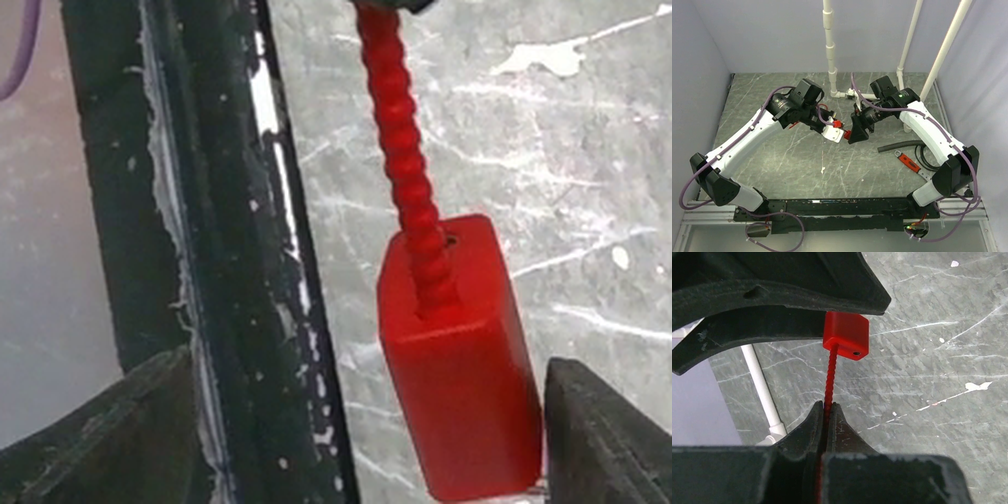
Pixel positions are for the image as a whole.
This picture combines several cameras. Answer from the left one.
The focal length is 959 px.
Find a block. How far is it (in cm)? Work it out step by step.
Position in the image: (461, 362)
Edges: (381, 264), (496, 235)
Span in the image = √((496 - 381)² + (264 - 235)²) = 119 px
True span ≈ 1.7 cm
Depth = focal length · true span / span in the image = 959 · 1.7 / 119 = 13.7 cm
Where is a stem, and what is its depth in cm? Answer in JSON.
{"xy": [399, 141], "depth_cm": 11.7}
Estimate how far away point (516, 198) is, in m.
0.38
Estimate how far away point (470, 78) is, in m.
0.39
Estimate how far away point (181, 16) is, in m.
0.46
